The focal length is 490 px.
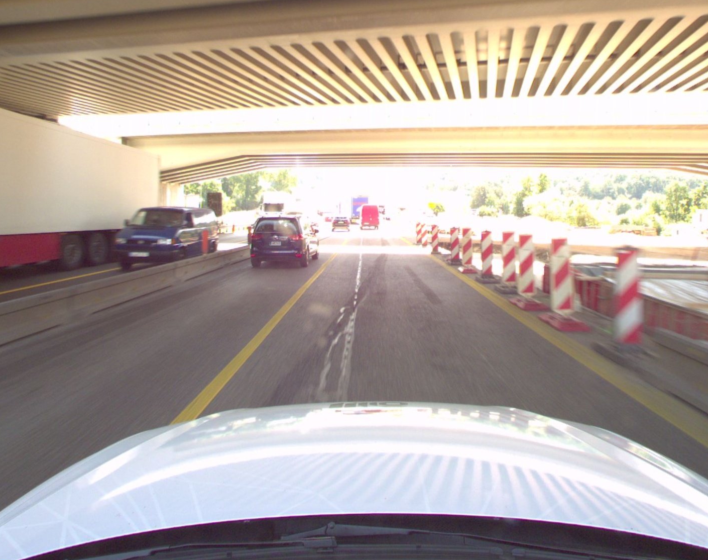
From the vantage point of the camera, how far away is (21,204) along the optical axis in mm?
11822

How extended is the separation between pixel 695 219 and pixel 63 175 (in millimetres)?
87015

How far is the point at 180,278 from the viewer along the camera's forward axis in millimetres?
11771

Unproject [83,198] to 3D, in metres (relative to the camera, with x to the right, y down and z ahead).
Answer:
(-8.01, -2.40, 14.36)

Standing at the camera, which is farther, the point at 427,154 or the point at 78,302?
the point at 427,154

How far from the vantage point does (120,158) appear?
16349 millimetres

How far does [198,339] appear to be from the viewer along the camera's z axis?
642 centimetres

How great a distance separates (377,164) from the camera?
37601mm

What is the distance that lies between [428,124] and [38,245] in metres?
21.1

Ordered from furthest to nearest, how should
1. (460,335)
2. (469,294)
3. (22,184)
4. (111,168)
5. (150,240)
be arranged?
(111,168), (150,240), (22,184), (469,294), (460,335)

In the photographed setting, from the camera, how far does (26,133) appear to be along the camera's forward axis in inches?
465

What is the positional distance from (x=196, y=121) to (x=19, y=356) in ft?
99.2

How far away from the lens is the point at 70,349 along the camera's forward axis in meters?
6.00

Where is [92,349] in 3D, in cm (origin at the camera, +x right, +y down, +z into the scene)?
(-308, 78, 595)

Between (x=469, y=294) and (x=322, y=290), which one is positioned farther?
(x=322, y=290)

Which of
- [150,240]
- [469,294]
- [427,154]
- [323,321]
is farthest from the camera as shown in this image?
[427,154]

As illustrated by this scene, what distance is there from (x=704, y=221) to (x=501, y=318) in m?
85.1

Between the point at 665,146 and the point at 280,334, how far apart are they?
27681 millimetres

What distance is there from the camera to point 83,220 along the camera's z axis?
1440cm

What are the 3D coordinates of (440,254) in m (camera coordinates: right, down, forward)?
(3.56, -1.06, 20.06)

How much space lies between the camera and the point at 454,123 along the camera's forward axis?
89.3 ft

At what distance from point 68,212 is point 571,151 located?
24939mm

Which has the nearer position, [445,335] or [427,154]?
[445,335]
